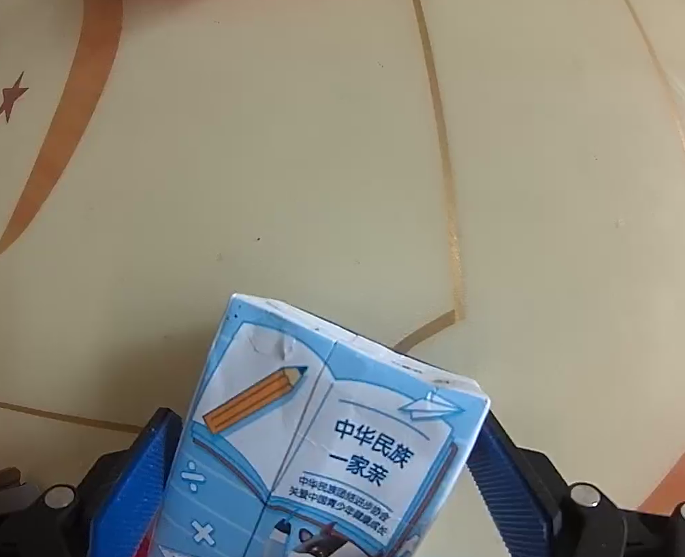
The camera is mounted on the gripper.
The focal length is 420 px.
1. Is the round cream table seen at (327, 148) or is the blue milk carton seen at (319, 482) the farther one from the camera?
That would be the round cream table.
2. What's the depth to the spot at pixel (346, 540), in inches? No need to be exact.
About 3 in.
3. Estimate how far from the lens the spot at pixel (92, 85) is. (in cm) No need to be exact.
I'd estimate 17 cm.
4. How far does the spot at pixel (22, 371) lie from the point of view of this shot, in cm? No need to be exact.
It's roughly 16 cm from the lens.
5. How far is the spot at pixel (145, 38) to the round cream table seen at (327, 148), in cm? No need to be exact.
About 12 cm, straight-line.
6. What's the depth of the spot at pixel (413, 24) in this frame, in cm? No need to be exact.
I'd estimate 14 cm.
